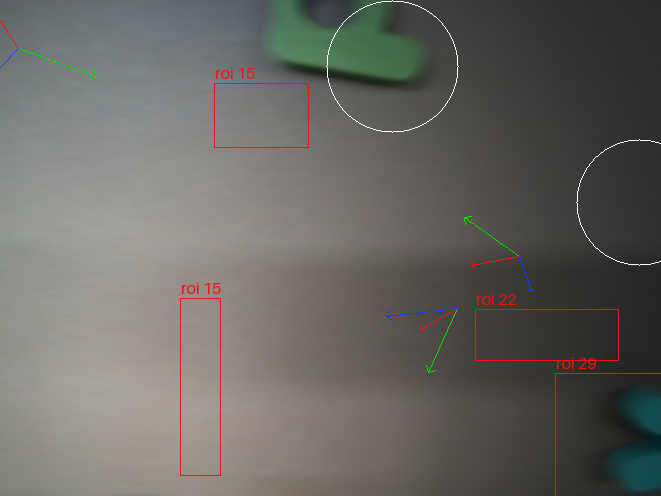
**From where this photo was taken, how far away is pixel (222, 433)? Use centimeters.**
15.7 centimeters

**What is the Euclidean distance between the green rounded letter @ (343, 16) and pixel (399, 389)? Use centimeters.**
8.5 centimeters

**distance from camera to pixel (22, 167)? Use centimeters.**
15.1 centimeters

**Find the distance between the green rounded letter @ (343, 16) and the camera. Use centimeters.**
14.6 centimeters

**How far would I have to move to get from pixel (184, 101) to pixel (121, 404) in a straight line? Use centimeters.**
7.4 centimeters

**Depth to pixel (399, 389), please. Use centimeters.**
15.5 centimeters

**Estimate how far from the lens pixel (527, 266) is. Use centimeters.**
15.2 centimeters

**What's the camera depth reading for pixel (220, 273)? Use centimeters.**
15.3 centimeters

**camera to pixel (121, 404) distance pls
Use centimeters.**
15.7 centimeters

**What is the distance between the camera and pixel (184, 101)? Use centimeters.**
14.9 centimeters

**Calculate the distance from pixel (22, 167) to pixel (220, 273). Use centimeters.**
5.2 centimeters

